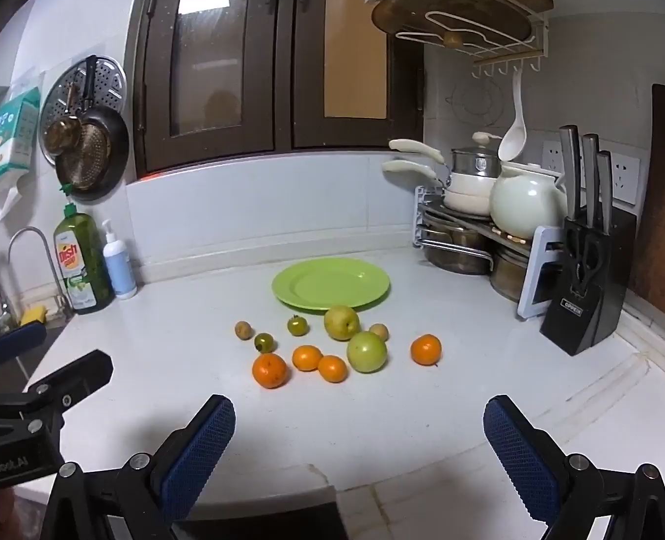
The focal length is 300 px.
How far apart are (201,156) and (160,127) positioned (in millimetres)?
146

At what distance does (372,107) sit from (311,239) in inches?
15.83

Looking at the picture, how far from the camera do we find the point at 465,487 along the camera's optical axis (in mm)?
199

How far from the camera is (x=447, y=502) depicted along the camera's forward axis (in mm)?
188

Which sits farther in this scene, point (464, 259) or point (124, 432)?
point (464, 259)

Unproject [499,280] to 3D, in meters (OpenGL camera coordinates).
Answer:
(0.334, -0.014, -0.540)

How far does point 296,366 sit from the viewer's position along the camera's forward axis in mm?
367

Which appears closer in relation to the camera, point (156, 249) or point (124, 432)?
point (124, 432)

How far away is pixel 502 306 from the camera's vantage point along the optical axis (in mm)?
501

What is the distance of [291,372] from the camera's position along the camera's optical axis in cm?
36.9

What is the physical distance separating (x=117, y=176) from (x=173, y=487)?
2.425ft

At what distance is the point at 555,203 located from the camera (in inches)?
15.26

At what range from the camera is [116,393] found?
1.051 ft

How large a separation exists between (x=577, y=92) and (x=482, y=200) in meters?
0.353

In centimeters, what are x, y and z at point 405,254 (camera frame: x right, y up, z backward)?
(18.4, 4.1, -75.6)

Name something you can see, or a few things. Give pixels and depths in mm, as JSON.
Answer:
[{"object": "green apple", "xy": [366, 351], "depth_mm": 345}, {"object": "largest", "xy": [270, 370], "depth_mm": 332}, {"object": "green plate", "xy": [331, 283], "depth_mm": 600}, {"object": "yellow-green apple", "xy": [342, 322], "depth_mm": 411}]

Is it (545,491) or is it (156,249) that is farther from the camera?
(156,249)

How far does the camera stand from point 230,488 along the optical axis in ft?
0.701
